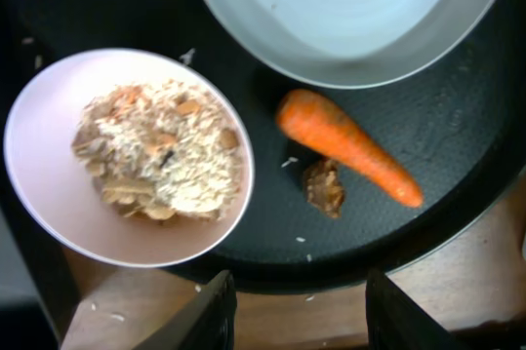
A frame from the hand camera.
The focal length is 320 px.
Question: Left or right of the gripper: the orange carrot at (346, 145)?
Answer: Right

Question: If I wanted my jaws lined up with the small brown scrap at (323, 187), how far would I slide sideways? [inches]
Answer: Right by 0.6 in

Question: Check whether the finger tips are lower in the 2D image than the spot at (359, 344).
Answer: No

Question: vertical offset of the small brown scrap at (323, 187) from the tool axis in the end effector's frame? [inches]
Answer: Down by 1.2 in

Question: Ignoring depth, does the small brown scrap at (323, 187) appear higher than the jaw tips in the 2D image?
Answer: Yes

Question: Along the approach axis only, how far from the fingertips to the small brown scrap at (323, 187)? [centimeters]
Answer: Approx. 11.9 cm

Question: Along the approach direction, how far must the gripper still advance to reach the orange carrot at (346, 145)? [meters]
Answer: Approx. 0.114 m

